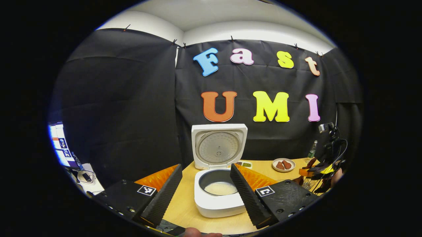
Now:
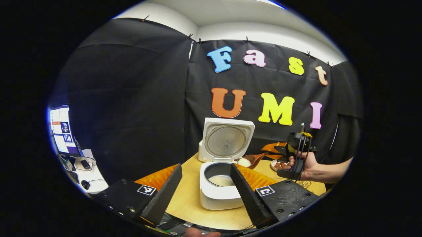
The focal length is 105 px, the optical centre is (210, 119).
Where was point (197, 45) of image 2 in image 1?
[183, 50]
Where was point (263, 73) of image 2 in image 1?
[252, 71]
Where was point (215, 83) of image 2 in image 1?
[204, 87]
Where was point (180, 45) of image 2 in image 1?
[165, 52]
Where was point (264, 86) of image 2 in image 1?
[255, 84]
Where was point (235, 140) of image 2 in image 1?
[228, 145]
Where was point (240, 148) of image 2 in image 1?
[235, 153]
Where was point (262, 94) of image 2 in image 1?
[254, 93]
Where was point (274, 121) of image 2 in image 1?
[270, 119]
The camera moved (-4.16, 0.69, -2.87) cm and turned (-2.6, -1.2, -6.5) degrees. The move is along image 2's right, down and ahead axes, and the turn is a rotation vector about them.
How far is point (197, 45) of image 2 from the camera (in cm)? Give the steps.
Same point in image 1: (183, 50)
Lens distortion: too large to triangulate
Estimated depth: about 88.2 cm
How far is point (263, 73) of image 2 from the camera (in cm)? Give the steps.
Same point in image 1: (252, 71)
Lens distortion: too large to triangulate
Estimated depth: about 77.8 cm
